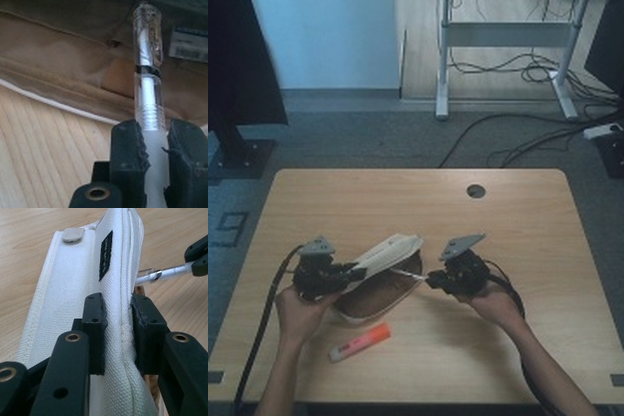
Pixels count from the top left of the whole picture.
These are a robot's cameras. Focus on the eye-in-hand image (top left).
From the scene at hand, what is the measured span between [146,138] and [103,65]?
0.110 m

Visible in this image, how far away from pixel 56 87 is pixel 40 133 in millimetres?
31

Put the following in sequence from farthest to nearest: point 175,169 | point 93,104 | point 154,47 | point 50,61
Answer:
point 50,61, point 93,104, point 154,47, point 175,169

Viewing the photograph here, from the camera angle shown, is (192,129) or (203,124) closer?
(192,129)

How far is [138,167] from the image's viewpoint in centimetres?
7.4

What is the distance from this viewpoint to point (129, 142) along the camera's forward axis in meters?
0.085

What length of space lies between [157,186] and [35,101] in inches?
4.92

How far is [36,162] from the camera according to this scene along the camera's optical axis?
0.170 m

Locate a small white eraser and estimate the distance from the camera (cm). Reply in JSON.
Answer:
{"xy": [204, 42], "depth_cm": 18.0}

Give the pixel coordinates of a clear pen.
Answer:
[146, 65]

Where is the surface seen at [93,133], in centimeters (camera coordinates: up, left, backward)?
(-1.8, 0.6, -17.6)

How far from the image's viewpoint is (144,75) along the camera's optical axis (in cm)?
10.8

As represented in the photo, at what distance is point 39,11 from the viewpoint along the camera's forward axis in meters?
0.229

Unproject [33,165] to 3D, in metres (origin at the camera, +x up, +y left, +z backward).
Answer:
(-0.035, 0.039, -0.170)

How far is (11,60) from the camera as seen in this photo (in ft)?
0.668

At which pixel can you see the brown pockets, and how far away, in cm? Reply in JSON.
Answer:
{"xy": [61, 45], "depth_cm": 21.3}

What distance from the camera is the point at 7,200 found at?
0.528 ft

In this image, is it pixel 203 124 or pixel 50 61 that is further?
pixel 50 61

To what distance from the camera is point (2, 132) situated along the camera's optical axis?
184mm

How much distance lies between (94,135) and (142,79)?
7.6 cm
